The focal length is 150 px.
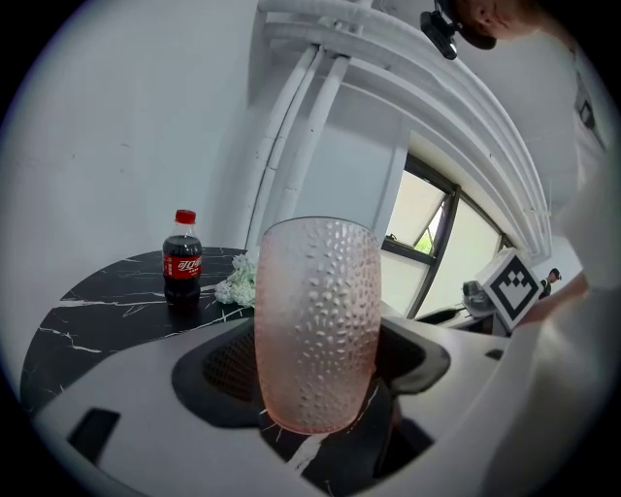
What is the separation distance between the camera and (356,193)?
874mm

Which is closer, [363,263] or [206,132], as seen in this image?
[363,263]

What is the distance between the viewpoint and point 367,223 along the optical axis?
3.032ft

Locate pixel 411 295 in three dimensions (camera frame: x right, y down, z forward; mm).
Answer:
(1129, 550, 1432)

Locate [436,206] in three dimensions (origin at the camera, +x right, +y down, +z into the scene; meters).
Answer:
(1.406, -0.464, 1.341)

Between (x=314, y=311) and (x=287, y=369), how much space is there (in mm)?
42

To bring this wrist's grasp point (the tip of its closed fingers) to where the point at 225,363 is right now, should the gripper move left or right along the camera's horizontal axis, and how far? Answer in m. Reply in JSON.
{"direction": "left", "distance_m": 0.057}

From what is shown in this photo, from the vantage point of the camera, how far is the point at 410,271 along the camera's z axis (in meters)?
1.36

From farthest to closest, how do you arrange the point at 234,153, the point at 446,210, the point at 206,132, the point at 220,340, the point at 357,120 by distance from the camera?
1. the point at 446,210
2. the point at 357,120
3. the point at 234,153
4. the point at 206,132
5. the point at 220,340

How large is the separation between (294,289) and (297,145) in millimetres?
753

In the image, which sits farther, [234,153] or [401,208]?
[401,208]

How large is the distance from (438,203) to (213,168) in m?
2.09

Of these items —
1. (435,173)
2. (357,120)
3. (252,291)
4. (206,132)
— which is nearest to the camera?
(252,291)

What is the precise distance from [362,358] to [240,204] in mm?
734

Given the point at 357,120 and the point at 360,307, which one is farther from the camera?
the point at 357,120

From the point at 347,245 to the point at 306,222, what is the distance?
2.8cm

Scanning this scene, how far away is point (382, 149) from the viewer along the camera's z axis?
2.691ft

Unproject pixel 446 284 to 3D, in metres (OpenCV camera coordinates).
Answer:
(1.668, 0.469, 1.409)

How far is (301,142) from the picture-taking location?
23.62 inches

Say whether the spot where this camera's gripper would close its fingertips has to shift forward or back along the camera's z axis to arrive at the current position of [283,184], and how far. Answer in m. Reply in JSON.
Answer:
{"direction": "forward", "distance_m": 0.533}

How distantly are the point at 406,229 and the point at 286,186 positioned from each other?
4.507ft

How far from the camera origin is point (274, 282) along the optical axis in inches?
3.31

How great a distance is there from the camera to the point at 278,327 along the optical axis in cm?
7.6

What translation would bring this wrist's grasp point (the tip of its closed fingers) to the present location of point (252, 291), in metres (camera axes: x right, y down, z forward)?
(-0.117, 0.028, 0.142)

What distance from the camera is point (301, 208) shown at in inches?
33.49

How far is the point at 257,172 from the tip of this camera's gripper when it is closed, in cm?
69.9

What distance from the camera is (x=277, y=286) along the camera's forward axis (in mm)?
82
